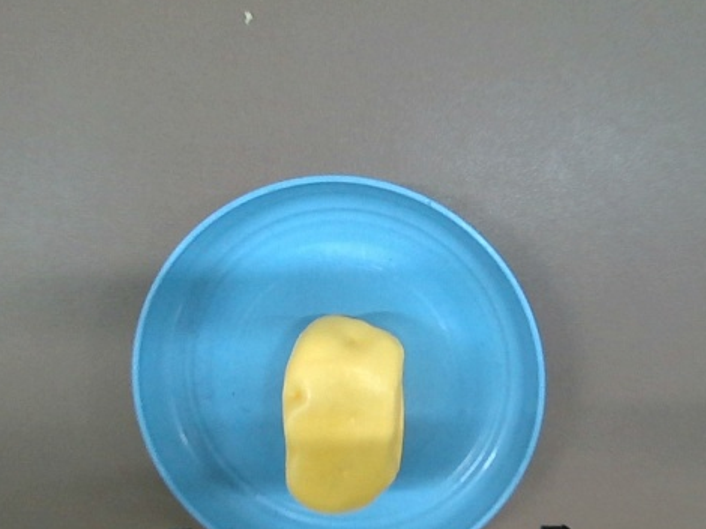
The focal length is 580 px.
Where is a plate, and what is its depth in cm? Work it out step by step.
Position in the image: (302, 250)
Endpoints: (132, 377), (544, 377)
Span in the image = 544 − 132 = 412 px
Actual span ≈ 19.6 cm
Distance = focal length × actual span ÷ span in the image = 580 × 19.6 ÷ 412 = 27.6 cm
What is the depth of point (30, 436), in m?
0.311
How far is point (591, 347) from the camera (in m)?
0.290
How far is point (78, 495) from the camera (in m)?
0.316
